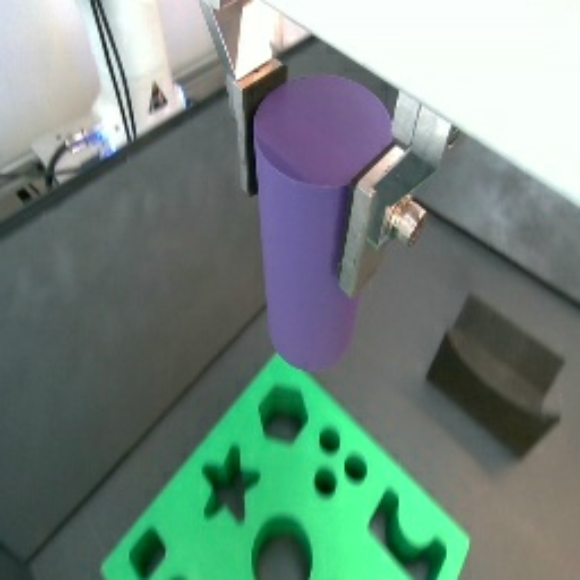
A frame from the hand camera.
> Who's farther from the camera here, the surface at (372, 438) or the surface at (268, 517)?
The surface at (372, 438).
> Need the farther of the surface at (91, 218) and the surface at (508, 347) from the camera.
The surface at (508, 347).
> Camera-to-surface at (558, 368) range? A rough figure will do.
0.42 metres.
